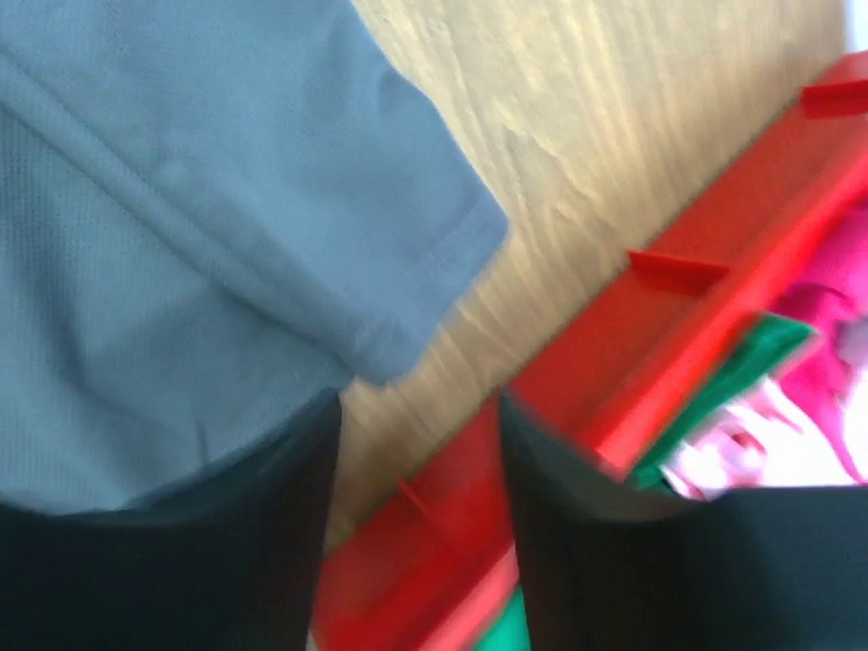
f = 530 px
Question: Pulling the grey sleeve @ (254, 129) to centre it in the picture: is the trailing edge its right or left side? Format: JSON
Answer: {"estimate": "left"}

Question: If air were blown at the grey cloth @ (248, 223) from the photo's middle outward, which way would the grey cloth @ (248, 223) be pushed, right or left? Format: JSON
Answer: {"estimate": "left"}

